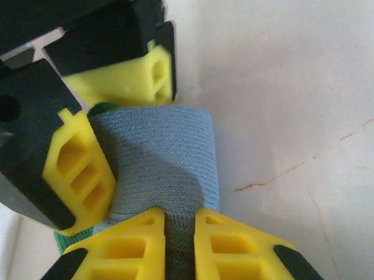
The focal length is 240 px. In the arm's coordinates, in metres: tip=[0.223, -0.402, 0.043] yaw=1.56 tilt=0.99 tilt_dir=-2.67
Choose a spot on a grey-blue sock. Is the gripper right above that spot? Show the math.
Grey-blue sock: pixel (165, 151)
Where the gripper would land: (214, 222)
Error right in the picture ≈ 0.002 m
Error up in the picture ≈ 0.025 m
Picture right, in the arm's axes = (cos(yaw), sin(yaw)) = (cos(1.56), sin(1.56)) = (0.011, 1.000)
Picture up, in the arm's axes = (-sin(yaw), cos(yaw)) = (-1.000, 0.011)
Move = error right × picture right + error up × picture up = 0.002 × (0.011, 1.000) + 0.025 × (-1.000, 0.011) = (-0.025, 0.002) m
Goal = tip + move = (0.223, -0.402) + (-0.025, 0.002) = (0.198, -0.400) m
Distance to move = √((-0.025)² + 0.002²) = 0.025 m
Lined up (within 0.02 m)? 0.025 ≥ 0.02, so no
